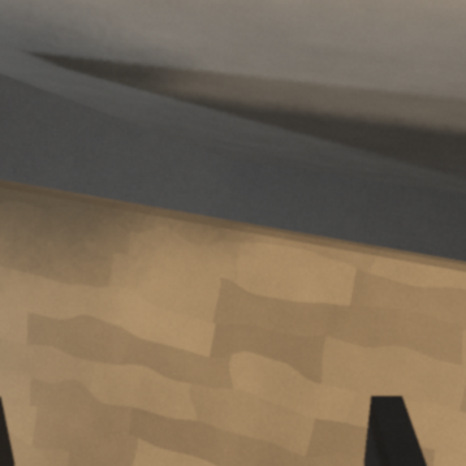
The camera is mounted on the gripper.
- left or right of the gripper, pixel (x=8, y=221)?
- Left.
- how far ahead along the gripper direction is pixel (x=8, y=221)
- 4.9 in.
